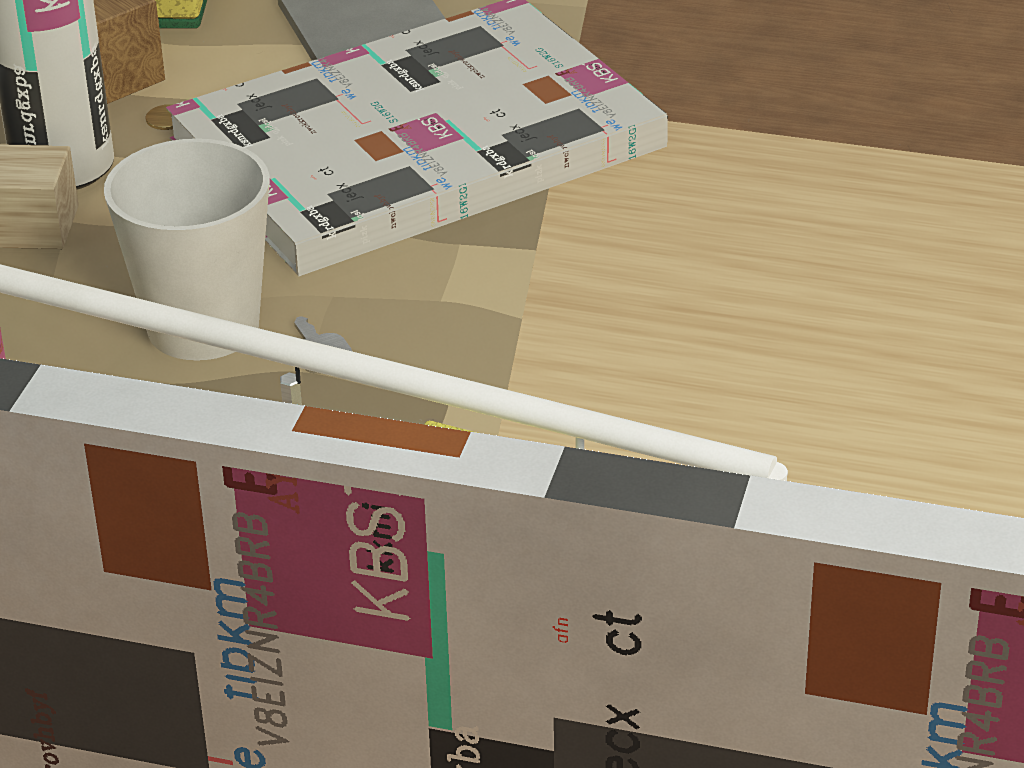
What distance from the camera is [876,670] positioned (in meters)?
0.629

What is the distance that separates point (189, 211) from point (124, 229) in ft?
0.211

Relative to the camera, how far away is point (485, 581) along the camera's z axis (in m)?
0.646

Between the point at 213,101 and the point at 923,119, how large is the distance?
1350mm

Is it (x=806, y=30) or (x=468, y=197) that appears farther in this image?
(x=806, y=30)

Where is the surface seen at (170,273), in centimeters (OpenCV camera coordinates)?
(-15.4, -5.0, 116.9)

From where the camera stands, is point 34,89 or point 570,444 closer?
point 570,444

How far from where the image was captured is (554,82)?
135.9cm

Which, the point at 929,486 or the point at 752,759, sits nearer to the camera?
the point at 752,759

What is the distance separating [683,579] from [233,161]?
2.035 ft

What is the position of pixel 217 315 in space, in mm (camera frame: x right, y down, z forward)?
(-135, -31, 1190)

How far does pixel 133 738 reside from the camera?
0.718 meters

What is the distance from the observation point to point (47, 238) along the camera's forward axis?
127.7cm

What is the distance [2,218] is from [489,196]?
0.788 feet

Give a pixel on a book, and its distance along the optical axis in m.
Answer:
(424,129), 1.325 m

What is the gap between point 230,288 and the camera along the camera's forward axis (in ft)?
3.881

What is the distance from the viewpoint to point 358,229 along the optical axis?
49.74 inches

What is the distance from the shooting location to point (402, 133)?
4.340 ft
